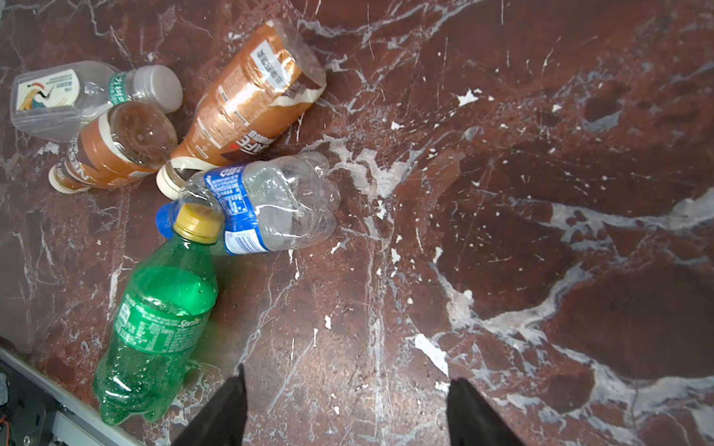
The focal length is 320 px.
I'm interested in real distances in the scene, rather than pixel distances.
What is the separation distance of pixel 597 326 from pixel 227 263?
0.258 metres

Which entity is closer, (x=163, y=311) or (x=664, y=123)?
(x=664, y=123)

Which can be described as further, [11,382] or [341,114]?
[11,382]

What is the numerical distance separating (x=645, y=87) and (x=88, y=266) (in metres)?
0.489

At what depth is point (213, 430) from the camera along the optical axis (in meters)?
0.072

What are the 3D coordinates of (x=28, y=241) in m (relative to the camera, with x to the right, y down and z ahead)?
(-0.409, 0.021, 0.375)

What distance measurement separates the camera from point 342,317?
23.1cm

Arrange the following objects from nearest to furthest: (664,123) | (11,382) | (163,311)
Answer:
1. (664,123)
2. (163,311)
3. (11,382)

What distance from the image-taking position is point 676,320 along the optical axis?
0.171 meters

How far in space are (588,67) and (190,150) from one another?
0.274 meters

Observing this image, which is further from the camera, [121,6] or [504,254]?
[121,6]

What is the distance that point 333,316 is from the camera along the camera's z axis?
233mm

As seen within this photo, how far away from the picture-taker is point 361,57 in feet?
0.796

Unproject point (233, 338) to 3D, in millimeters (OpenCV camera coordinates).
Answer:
(-102, 89, 261)

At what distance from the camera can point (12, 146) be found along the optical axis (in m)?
0.410

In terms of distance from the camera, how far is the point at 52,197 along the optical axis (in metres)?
0.366

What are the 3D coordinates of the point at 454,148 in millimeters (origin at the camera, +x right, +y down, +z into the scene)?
(65, -47, 214)

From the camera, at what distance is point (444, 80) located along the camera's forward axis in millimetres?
220

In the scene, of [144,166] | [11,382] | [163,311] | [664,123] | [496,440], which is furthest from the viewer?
[11,382]

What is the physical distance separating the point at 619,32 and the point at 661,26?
1.9 centimetres

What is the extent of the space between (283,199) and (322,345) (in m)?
0.105

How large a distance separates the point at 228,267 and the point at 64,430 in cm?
25.9

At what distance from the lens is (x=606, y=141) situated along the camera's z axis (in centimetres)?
18.7
